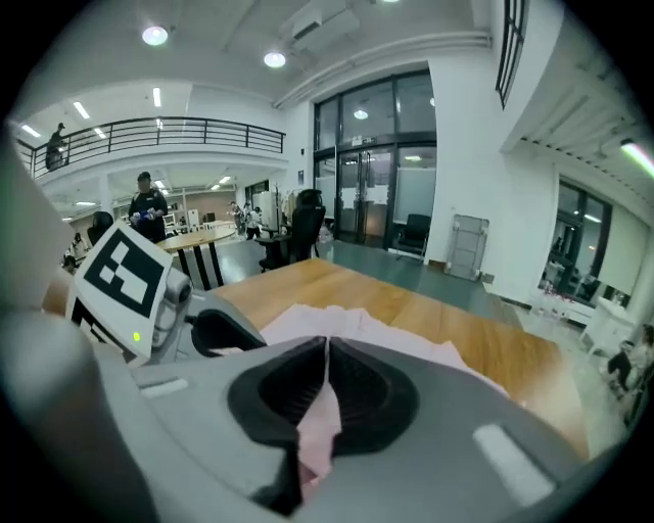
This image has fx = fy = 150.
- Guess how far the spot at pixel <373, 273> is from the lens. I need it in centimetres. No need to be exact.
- 259 cm, roughly.
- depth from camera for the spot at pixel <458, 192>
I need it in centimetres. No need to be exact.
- Roughly 217 cm from the viewpoint.
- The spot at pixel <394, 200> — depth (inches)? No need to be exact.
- The spot at pixel <394, 200> sits about 130 in away.
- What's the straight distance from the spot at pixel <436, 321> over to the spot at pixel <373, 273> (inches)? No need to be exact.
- About 91 in apart.
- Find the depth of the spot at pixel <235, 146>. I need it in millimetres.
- It's about 3339 mm away.
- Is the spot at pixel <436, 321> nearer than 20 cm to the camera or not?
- No
